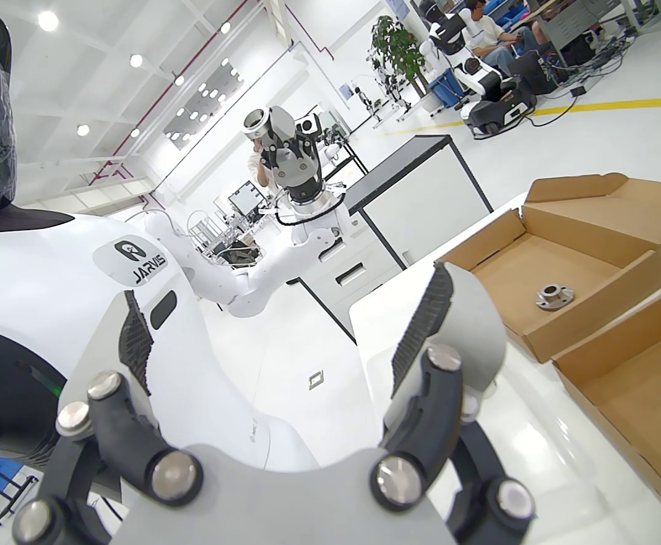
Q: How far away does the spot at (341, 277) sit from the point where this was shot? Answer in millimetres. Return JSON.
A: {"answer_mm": 1298}
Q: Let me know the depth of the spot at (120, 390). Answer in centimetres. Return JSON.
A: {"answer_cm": 6.6}
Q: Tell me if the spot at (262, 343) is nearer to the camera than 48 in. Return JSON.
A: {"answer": false}
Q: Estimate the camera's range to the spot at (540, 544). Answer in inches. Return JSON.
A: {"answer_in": 12.3}
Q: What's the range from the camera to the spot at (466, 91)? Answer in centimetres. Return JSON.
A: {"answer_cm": 407.1}
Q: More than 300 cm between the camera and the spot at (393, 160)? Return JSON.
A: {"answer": false}
